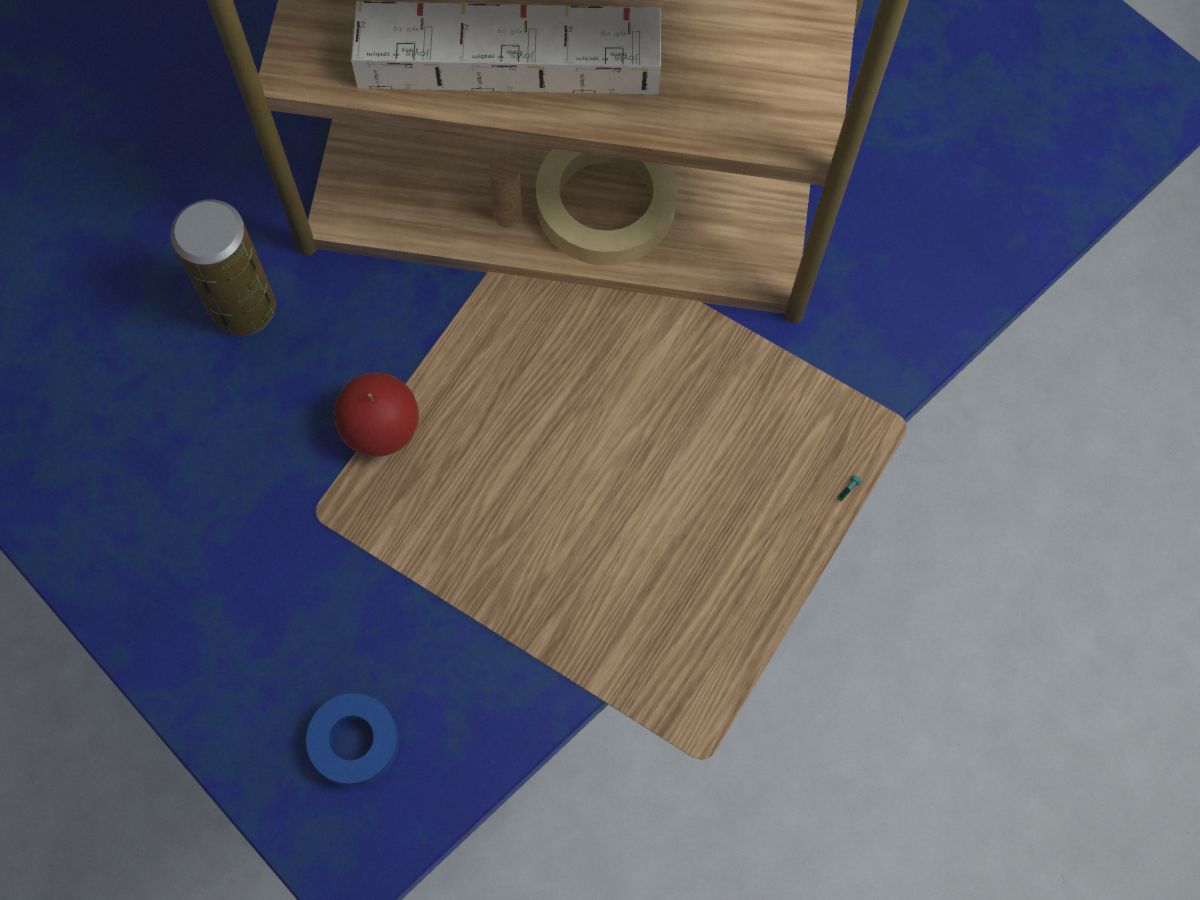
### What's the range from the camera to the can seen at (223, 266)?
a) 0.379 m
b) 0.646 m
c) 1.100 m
c)

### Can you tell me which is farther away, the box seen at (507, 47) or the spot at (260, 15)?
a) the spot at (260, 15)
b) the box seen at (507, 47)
a)

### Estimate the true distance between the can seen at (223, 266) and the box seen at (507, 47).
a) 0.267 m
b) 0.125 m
a)

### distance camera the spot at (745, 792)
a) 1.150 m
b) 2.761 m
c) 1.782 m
c)

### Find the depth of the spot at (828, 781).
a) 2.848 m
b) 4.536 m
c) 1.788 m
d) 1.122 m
c)

